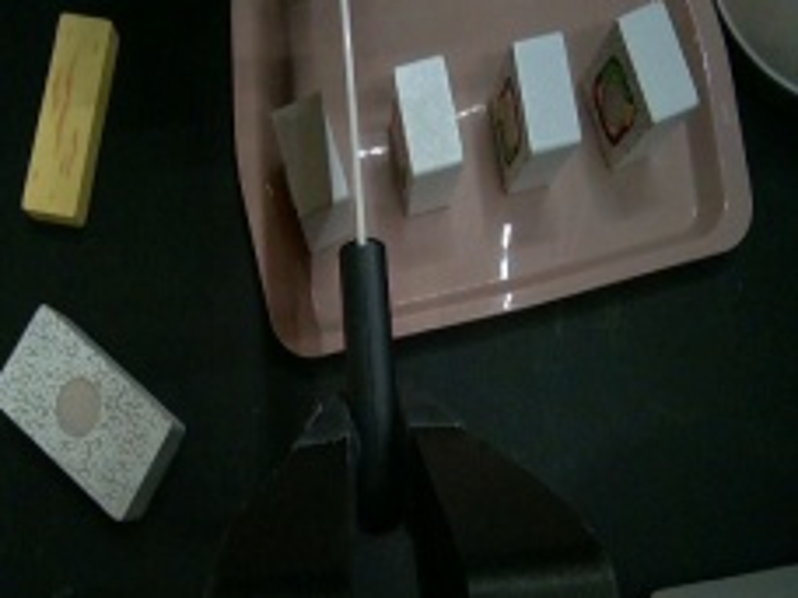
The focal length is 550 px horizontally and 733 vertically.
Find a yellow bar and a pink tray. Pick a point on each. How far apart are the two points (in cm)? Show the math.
Yellow bar: pixel (68, 113), depth ~ 25.4 cm
Pink tray: pixel (498, 243), depth ~ 24.6 cm
Offset in the image plane ~ 20.4 cm
Depth offset = 25.4 - 24.6 = 0.8 cm
Distance = sqrt(offset in the image plane**2 + depth offset**2) = sqrt(20.4**2 + 0.8**2) = 20.4 cm
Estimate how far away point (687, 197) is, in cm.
24.7
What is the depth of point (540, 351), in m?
0.241
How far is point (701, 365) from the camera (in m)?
0.238
